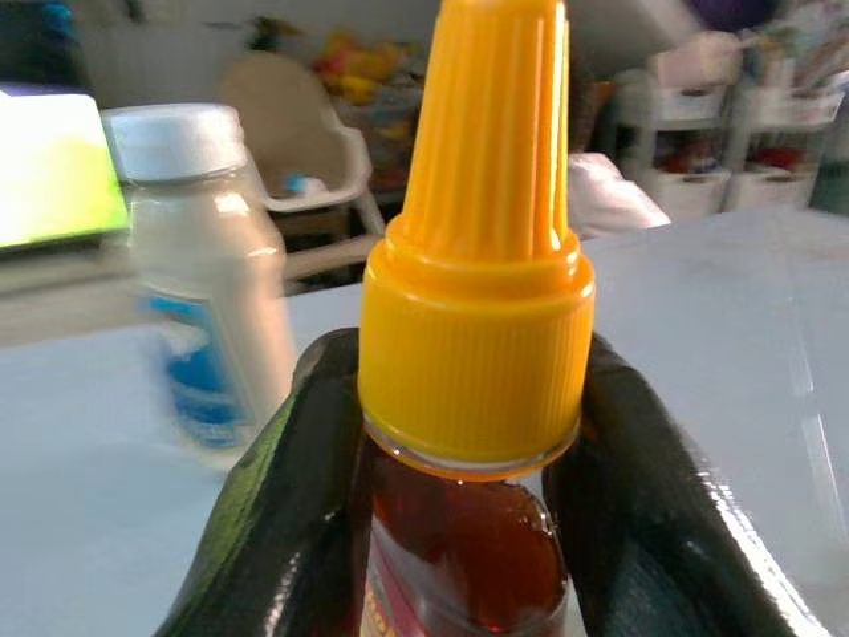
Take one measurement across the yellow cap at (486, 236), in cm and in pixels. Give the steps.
True span: about 2.2 cm
Edges: (387, 231), (578, 241)
Span in pixels = sqrt((578 - 387)^2 + (241 - 231)^2) = 191 px
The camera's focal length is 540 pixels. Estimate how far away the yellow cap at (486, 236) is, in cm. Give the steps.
Distance = focal length * true span / span in pixels = 540 * 2.2 / 191 = 6.2 cm
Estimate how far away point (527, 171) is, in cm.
5.7
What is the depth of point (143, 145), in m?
0.172
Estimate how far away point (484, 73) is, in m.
0.057
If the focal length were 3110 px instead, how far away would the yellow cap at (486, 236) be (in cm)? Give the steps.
Distance = focal length * true span / span in pixels = 3110 * 2.2 / 191 = 35.8 cm
